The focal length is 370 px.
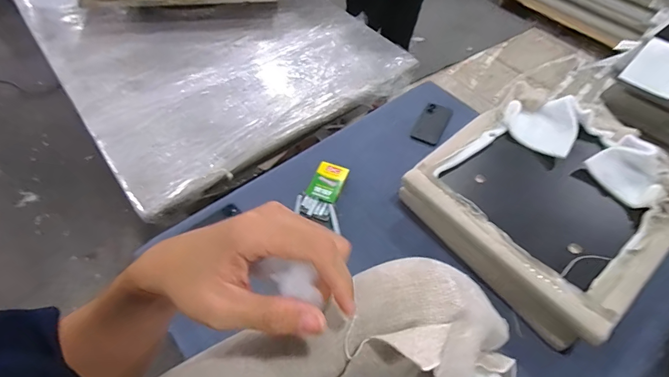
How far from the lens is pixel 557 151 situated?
820 mm

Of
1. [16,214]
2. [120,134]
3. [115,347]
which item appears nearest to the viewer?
[115,347]

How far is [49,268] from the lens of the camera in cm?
186.2

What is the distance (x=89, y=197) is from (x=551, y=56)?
2898 mm

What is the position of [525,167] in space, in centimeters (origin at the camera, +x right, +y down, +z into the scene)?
(42.9, -4.8, 82.9)

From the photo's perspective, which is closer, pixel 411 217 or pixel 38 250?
pixel 411 217

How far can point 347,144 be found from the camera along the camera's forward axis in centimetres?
101.8

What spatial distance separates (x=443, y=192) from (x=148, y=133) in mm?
836

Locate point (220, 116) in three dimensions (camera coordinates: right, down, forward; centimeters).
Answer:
(-34.0, -21.4, 108.5)

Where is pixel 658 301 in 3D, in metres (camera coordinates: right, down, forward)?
(0.689, 0.240, 0.792)

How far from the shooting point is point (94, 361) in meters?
0.32

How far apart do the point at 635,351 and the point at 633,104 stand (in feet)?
2.55

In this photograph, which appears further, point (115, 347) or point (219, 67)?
point (219, 67)

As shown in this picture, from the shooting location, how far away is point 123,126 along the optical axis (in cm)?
106.0

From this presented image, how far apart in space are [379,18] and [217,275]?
5.437 ft

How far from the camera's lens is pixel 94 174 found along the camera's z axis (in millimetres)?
1965

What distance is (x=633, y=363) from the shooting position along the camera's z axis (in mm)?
715

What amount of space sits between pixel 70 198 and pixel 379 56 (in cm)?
172.4

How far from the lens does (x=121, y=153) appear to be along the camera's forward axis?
1012 mm

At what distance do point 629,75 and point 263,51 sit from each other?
3.638 ft

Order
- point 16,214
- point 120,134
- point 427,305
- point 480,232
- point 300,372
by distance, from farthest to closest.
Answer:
point 16,214 > point 120,134 > point 480,232 > point 300,372 > point 427,305

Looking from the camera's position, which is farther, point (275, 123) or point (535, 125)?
point (275, 123)

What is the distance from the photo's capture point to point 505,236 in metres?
0.72
